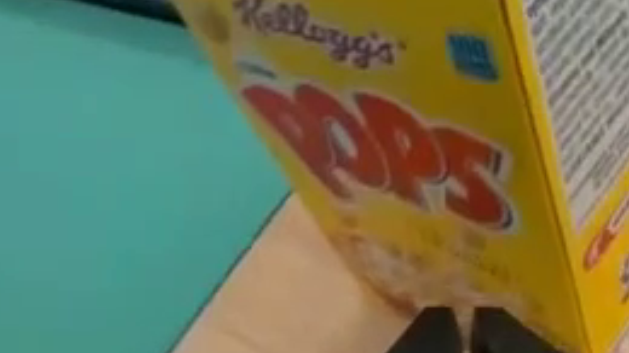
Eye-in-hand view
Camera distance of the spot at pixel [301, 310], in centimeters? 21.7 cm
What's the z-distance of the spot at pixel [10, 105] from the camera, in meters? 0.419 m
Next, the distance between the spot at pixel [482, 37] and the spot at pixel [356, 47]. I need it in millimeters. 24 mm
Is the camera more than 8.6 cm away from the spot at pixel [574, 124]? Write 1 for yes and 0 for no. 1
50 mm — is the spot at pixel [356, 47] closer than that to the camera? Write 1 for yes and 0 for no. 0
